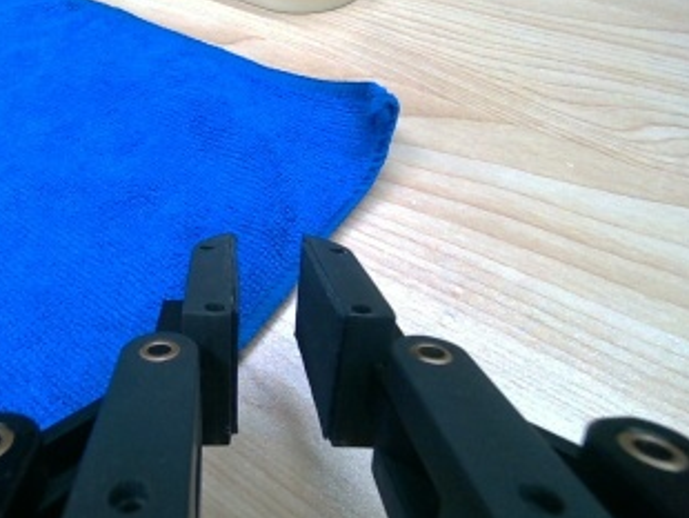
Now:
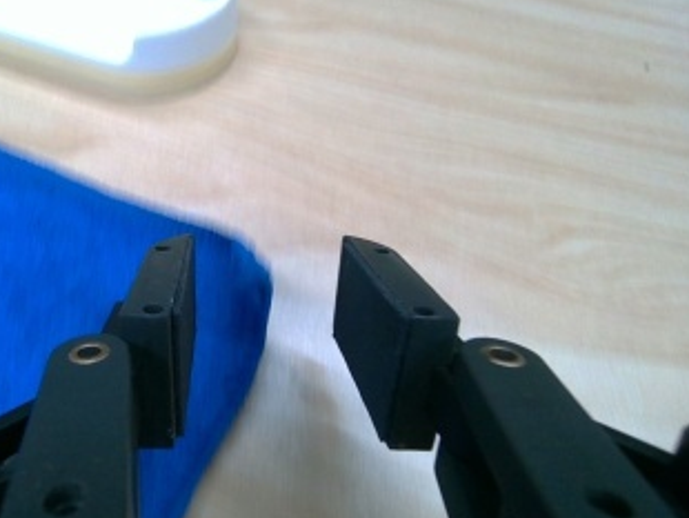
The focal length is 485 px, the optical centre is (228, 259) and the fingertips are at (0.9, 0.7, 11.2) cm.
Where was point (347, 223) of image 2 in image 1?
[455, 103]
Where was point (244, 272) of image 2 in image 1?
[378, 99]
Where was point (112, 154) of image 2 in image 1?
[264, 46]
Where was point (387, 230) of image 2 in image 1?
[489, 109]
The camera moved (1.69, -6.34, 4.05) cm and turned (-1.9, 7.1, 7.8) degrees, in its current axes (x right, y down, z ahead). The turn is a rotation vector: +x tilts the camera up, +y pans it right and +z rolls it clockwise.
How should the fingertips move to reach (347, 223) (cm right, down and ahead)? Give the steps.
In image 1: (455, 103)
Lens distortion: small
Corrected for the turn = (455, 103) rotated by (1.9, -7.1, -7.8) degrees = (365, 68)
Disparity in y = 68 − 223 = -155 px
Pixels from centre = 68 − 259 = -191 px
Depth = (focal length × move down − pixels from centre × move ahead) / disparity = (485 × (-6.34) − (-191) × 4.05) / (-155) = (-3074.9 − (-773.55)) / (-155) = -2301.35 / (-155) = 14.8 cm
Right of the camera = (x − centre x) × depth / focal length = (347 − 228) × 14.8 / 485 = 3.6 cm
Down from the camera = (y − centre y) × depth / focal length = (223 − 259) × 14.8 / 485 = -1.1 cm
From the fingertips = (right, down, depth) − fingertips = (3.6, -1.1, 14.8) − (0.9, 0.7, 11.2) = (2.7, -1.8, 3.6) cm
Between the fingers? no
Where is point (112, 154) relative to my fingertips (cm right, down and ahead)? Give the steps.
In image 1: (264, 46)
Lens distortion: small
Corrected for the turn = (264, 46) rotated by (1.9, -7.1, -7.8) degrees = (173, 27)
Disparity in y = 27 − 154 = -127 px
Pixels from centre = 27 − 259 = -232 px
Depth = (focal length × move down − pixels from centre × move ahead) / disparity = (485 × (-6.34) − (-232) × 4.05) / (-127) = (-3074.9 − (-939.6)) / (-127) = -2135.3 / (-127) = 16.8 cm
Right of the camera = (x − centre x) × depth / focal length = (112 − 228) × 16.8 / 485 = -4.0 cm
Down from the camera = (y − centre y) × depth / focal length = (154 − 259) × 16.8 / 485 = -3.6 cm
From the fingertips = (right, down, depth) − fingertips = (-4.0, -3.6, 16.8) − (0.9, 0.7, 11.2) = (-4.9, -4.3, 5.6) cm
Between the fingers? no
